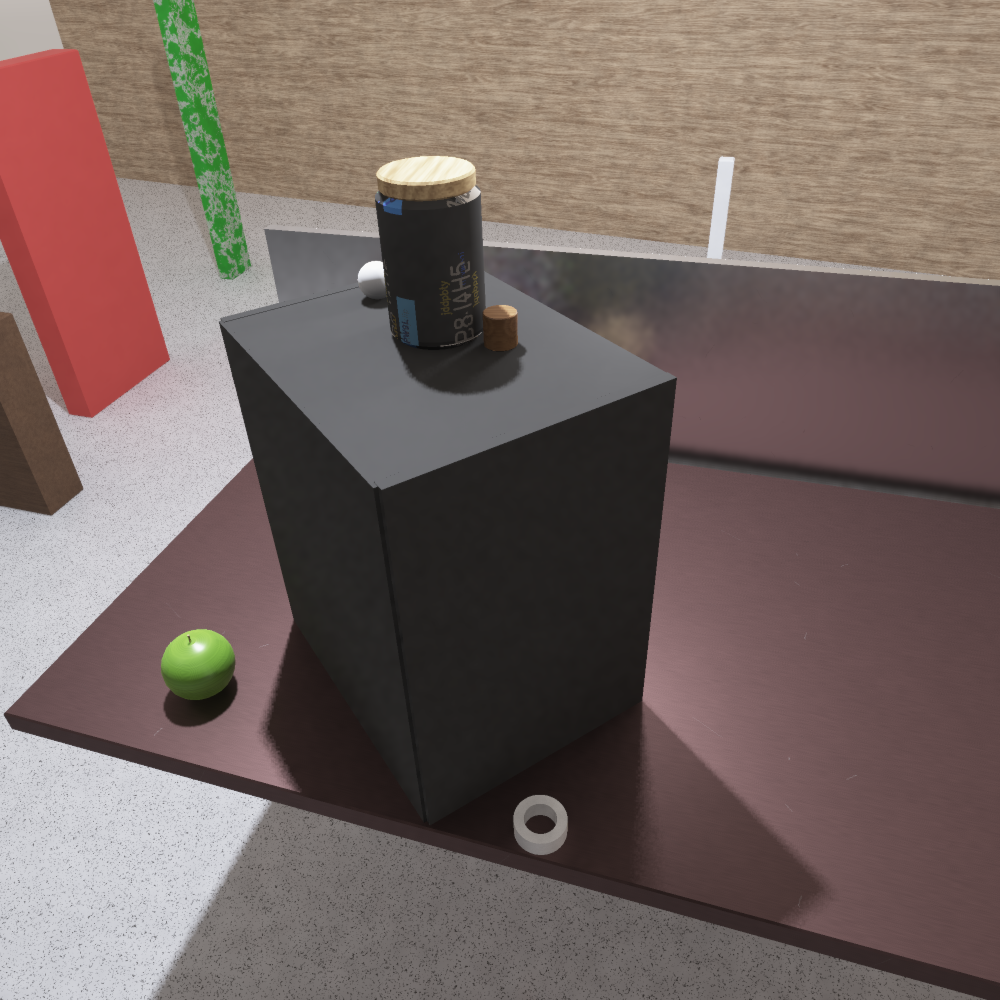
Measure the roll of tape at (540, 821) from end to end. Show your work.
True size ~ 5.4 cm
Edges: (540, 795), (540, 854)
Size in pixels = 854 - 795 = 59 px
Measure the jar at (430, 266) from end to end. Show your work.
True size ~ 16.0 cm
Edges: (425, 156), (435, 349)
Size in pixels = sqrt((435 - 425)**2 + (349 - 156)**2) = 193 px
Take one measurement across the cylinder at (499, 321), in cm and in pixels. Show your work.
True size ~ 3.9 cm
Edges: (499, 305), (501, 350)
Size in pixels = sqrt((501 - 499)**2 + (350 - 305)**2) = 45 px
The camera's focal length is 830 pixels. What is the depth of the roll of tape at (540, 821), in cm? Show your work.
Distance from the camera = focal length * true size / size in pixels = 830 * 5.4 / 59 = 76.0 cm
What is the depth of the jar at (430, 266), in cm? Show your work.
Distance from the camera = focal length * true size / size in pixels = 830 * 16.0 / 193 = 68.8 cm
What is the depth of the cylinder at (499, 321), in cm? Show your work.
Distance from the camera = focal length * true size / size in pixels = 830 * 3.9 / 45 = 71.9 cm
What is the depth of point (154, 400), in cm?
304.9
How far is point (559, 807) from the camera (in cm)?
79.9
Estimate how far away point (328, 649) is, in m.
0.92
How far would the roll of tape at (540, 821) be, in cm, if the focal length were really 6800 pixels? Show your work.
Distance from the camera = focal length * true size / size in pixels = 6800 * 5.4 / 59 = 622.4 cm
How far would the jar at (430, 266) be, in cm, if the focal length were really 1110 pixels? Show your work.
Distance from the camera = focal length * true size / size in pixels = 1110 * 16.0 / 193 = 92.0 cm
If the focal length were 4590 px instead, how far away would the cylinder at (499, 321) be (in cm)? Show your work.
Distance from the camera = focal length * true size / size in pixels = 4590 * 3.9 / 45 = 397.8 cm
